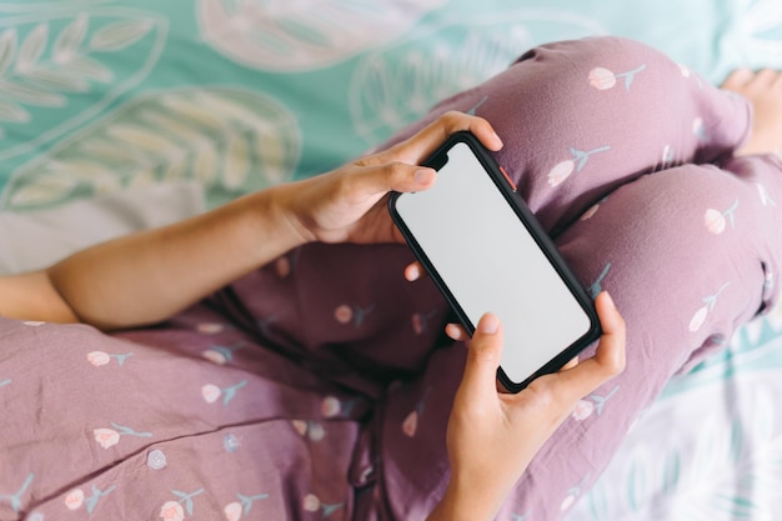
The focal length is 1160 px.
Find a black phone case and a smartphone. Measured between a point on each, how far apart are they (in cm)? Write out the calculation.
Black phone case: pixel (534, 231), depth ≈ 67.4 cm
Smartphone: pixel (496, 260), depth ≈ 68.8 cm
Gap across the image ≈ 2.6 cm
Depth gap = 68.8 − 67.4 = 1.4 cm
Total distance = √(gap across the image² + depth gap²) = √(2.6² + 1.4²) = 3.0 cm
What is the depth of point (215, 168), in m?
0.934
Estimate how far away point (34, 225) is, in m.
0.904
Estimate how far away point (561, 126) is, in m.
0.704
